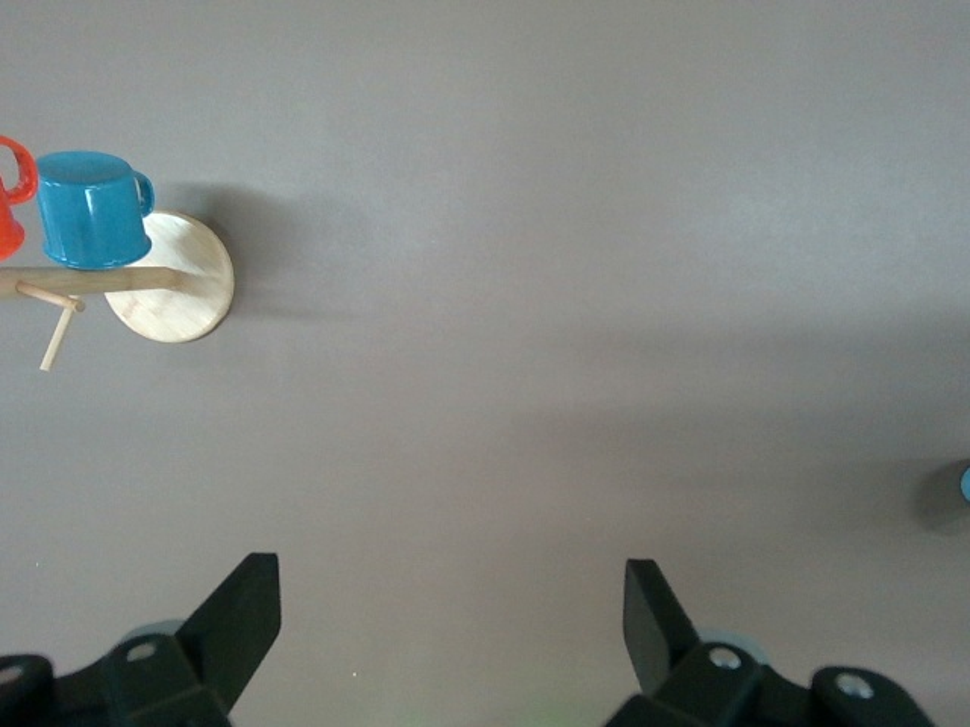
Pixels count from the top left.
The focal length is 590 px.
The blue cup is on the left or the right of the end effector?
left
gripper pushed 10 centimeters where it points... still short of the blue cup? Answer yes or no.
yes
